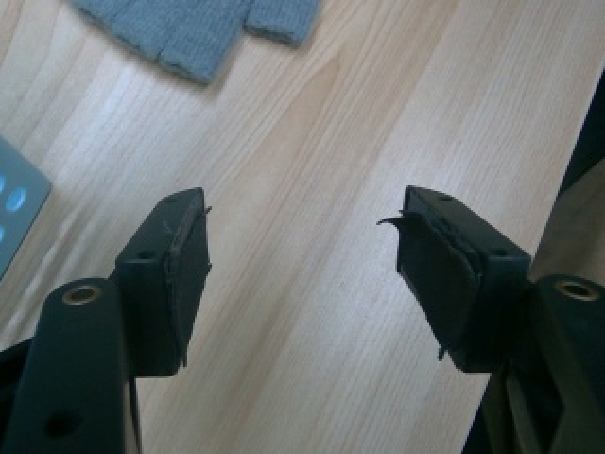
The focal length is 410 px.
point (466,55) distance from lens (inches) = 8
depth at point (556,294) (inches) = 3
est. distance point (466,55) to point (403,303) (inches) = 5
point (420,161) camera depth (inches) = 8
